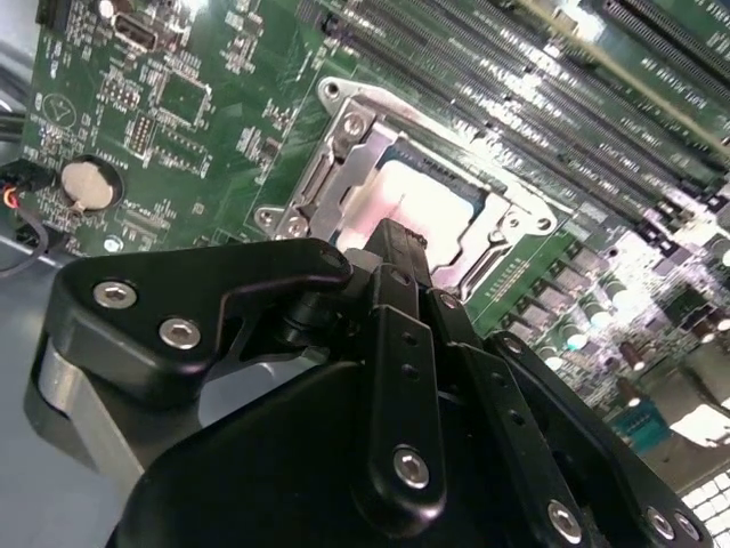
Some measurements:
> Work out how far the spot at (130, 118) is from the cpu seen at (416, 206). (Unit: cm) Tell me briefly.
The spot at (130, 118) and the cpu seen at (416, 206) sit about 11.2 cm from each other.
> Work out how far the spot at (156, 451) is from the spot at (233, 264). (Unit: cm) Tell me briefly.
The spot at (156, 451) and the spot at (233, 264) sit about 4.1 cm from each other.
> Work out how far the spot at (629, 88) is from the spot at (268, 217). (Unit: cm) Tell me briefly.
The spot at (629, 88) and the spot at (268, 217) sit about 13.9 cm from each other.
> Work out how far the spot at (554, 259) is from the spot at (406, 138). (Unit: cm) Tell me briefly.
The spot at (554, 259) and the spot at (406, 138) sit about 8.0 cm from each other.
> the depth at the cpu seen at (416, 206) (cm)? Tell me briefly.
From the lens, the cpu seen at (416, 206) is about 16.9 cm away.
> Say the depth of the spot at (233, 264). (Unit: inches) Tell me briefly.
The distance between the lens and the spot at (233, 264) is 3.7 in.
